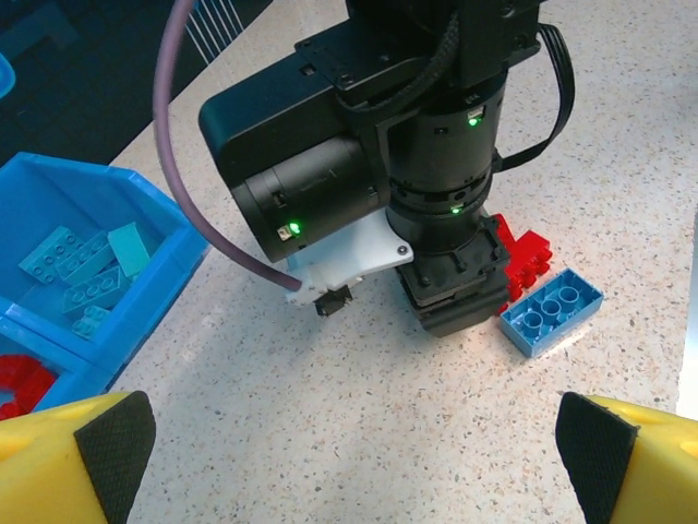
Prompt: The light blue lego at pixel (549, 313) — real length?
A: 2.7 inches B: 1.1 inches C: 1.7 inches
Response: A

Prompt: How wide do my fingers need to spread to hold the light blue lego at pixel (549, 313)?
A: 0.5 inches B: 0.8 inches C: 0.3 inches D: 1.4 inches
Response: D

Prompt: Need depth of the blue brick at pixel (105, 288) from the camera.
A: 5.8 inches B: 28.5 inches C: 9.8 inches D: 16.7 inches
Response: D

Prompt: The light blue lego at pixel (549, 313) and the blue bin at pixel (47, 193): which of them is farther from the lens?
A: the light blue lego B: the blue bin
Response: B

Prompt: Along its longest axis, how long is the blue brick at pixel (105, 288)?
A: 1.6 inches B: 2.8 inches
Response: B

